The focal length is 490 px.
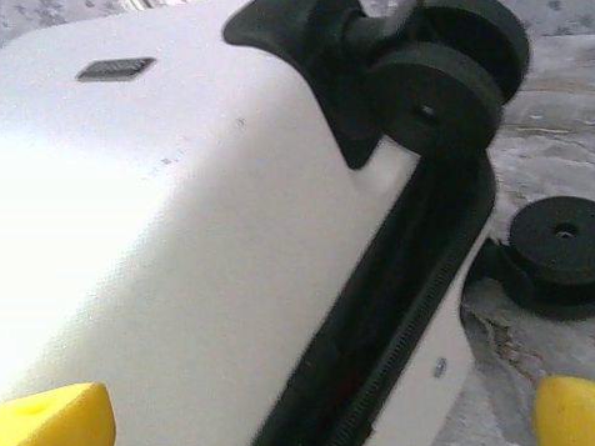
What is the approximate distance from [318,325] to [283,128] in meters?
0.073

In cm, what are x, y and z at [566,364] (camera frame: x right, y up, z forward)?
(14.3, -7.5, 25.2)

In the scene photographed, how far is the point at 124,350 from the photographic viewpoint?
0.433ft

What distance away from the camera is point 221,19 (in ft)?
0.676

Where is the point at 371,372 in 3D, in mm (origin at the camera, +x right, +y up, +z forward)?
(28, -56, 183)

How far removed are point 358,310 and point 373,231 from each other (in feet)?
0.106

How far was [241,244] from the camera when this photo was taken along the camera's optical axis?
0.154 meters

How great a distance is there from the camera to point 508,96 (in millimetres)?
193

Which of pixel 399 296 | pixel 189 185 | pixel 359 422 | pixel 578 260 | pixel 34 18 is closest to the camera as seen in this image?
pixel 189 185

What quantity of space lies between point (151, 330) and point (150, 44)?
143mm

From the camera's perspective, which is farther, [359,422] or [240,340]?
[359,422]

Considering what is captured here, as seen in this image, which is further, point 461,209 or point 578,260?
point 578,260

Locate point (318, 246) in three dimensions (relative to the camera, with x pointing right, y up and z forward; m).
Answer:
(0.008, -0.009, 0.177)

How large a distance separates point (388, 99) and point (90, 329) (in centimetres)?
13.4

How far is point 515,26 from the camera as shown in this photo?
182mm

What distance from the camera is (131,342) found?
5.23 inches

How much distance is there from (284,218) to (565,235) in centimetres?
17.3

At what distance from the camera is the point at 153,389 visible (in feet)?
0.453

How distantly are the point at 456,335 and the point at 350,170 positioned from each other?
0.331 feet

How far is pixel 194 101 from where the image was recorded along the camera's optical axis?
0.546 feet

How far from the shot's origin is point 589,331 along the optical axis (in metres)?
0.256

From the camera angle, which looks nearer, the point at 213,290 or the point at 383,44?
the point at 213,290

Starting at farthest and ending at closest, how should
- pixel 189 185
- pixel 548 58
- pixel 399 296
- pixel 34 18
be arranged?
1. pixel 34 18
2. pixel 548 58
3. pixel 399 296
4. pixel 189 185
